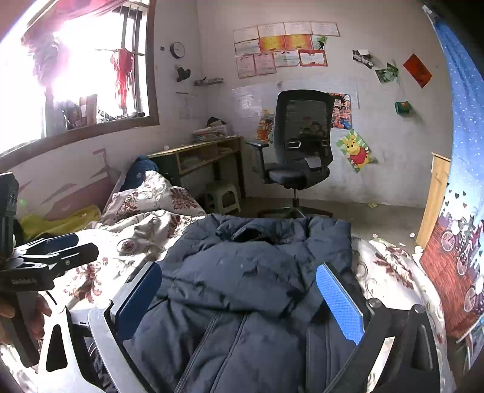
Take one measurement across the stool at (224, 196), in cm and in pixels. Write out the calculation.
Actual size ≈ 30.7 cm
Opposite edges: (205, 199), (237, 195)
Size in pixels = √((237 − 205)² + (199 − 195)²) = 32 px
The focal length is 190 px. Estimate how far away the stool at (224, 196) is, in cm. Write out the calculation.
Depth = focal length × actual size / size in pixels = 190 × 30.7 / 32 = 182.3 cm
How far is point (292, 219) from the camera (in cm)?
52.5
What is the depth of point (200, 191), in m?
1.904
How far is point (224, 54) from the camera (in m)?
1.499
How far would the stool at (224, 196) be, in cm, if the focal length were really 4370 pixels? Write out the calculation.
Depth = focal length × actual size / size in pixels = 4370 × 30.7 / 32 = 4192.5 cm
